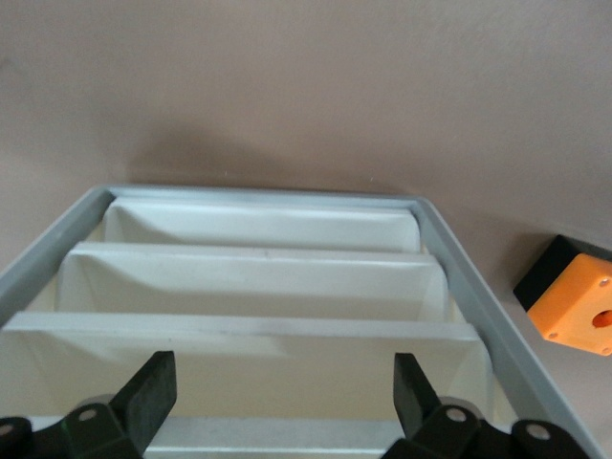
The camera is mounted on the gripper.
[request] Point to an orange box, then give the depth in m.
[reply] (575, 301), 0.307 m
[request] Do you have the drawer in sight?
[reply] yes
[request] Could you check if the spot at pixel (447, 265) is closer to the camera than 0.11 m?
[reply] no
